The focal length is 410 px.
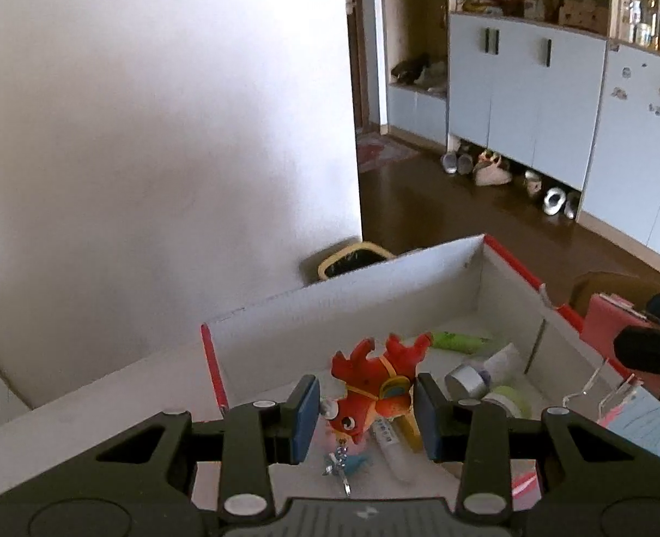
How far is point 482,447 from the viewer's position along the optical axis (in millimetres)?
76

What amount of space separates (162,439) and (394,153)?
2.75m

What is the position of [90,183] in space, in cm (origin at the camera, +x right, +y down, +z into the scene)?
(-59.0, -21.1, 86.1)

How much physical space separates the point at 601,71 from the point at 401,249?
127.4cm

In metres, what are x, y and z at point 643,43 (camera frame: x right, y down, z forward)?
(1.355, -1.035, 1.201)

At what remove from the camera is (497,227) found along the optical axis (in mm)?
1901

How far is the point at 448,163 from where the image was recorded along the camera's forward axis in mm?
2388

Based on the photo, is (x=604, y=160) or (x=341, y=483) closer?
(x=341, y=483)

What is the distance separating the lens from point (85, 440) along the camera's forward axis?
1.157ft

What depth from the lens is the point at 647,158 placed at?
1342 millimetres

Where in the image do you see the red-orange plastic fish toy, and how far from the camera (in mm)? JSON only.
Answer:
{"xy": [375, 387], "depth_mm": 145}

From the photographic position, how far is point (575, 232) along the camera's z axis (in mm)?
1798

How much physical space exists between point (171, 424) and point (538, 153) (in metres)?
2.23

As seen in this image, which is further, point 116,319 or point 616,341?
point 116,319

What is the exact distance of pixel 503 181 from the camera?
7.196 ft

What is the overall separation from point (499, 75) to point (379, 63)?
101.2 centimetres

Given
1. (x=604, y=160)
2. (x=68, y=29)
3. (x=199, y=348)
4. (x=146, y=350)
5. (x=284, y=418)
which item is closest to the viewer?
(x=284, y=418)

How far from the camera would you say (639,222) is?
1.51 m
